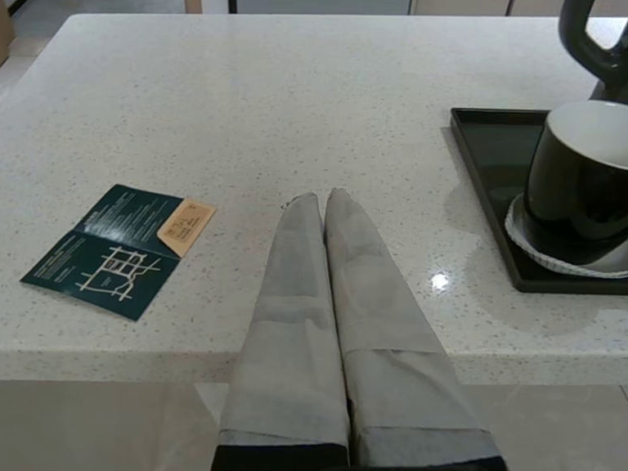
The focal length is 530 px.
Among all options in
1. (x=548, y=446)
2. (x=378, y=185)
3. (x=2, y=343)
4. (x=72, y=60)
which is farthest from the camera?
(x=548, y=446)

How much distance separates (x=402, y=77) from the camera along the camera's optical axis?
64.6 cm

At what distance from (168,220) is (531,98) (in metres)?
0.43

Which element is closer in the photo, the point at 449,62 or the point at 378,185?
the point at 378,185

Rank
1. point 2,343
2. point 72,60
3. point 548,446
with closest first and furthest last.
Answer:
point 2,343 → point 72,60 → point 548,446

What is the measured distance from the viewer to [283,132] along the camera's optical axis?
0.55 metres

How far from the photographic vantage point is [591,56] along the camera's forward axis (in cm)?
45.0

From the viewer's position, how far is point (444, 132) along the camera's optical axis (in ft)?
1.84

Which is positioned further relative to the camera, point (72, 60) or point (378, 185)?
point (72, 60)

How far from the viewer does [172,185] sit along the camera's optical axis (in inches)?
18.43

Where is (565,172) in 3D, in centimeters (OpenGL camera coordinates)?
(16.6, 4.1, -36.3)

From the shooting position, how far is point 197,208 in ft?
1.45

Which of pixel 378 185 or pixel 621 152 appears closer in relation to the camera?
pixel 621 152

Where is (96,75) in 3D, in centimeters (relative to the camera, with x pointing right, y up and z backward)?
(-26.2, 19.2, -61.6)

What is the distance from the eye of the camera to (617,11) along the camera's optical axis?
5.970 feet

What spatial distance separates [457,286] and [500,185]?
13.7 centimetres

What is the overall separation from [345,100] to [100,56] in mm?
325

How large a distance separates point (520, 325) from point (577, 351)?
38mm

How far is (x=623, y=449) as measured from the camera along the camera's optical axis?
1.17 m

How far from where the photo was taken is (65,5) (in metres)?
3.16

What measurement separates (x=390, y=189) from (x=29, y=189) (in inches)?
12.68

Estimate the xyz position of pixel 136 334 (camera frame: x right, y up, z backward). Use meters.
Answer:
(-0.121, -0.067, -0.347)

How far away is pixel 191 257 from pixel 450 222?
0.22 meters
